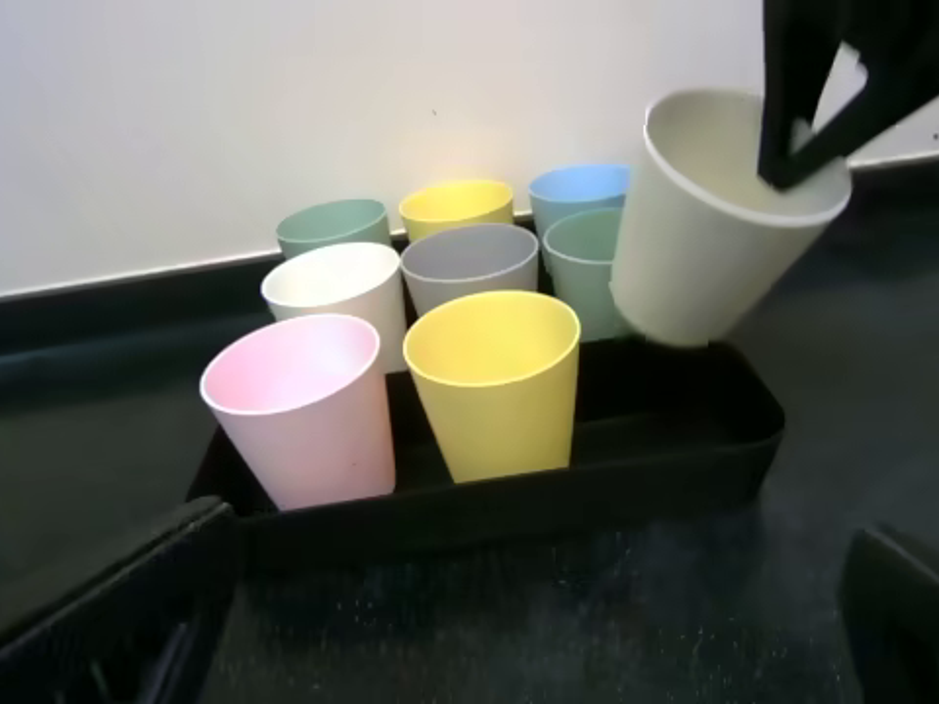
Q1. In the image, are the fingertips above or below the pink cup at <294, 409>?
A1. In the image, the fingertips are below the pink cup at <294, 409>.

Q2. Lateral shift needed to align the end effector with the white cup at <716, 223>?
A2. 2.3 in right or so.

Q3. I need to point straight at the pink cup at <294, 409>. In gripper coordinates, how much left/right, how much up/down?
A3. Move 3.5 in left and 2.0 in down.

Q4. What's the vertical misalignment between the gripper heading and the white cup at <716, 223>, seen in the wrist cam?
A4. That's 0.8 in up, gripper frame.

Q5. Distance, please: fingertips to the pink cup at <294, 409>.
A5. roughly 6.4 in

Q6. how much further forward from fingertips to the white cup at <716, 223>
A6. 5.4 in ahead.

